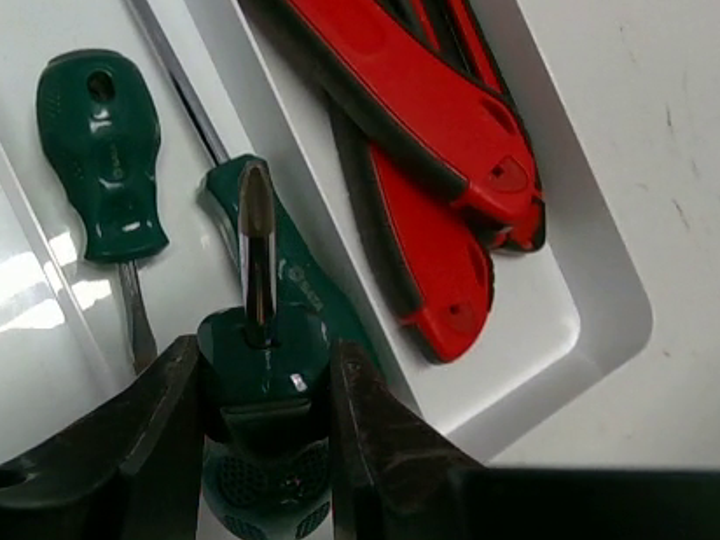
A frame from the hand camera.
Does the green screwdriver near (95, 114) sit on the left-hand side of the gripper in this picture? Write 1 for yes and 0 for no.
Answer:
1
What forward advance puts the fingertips level with the green screwdriver near (95, 114)?
Answer:
Approximately 7 centimeters.
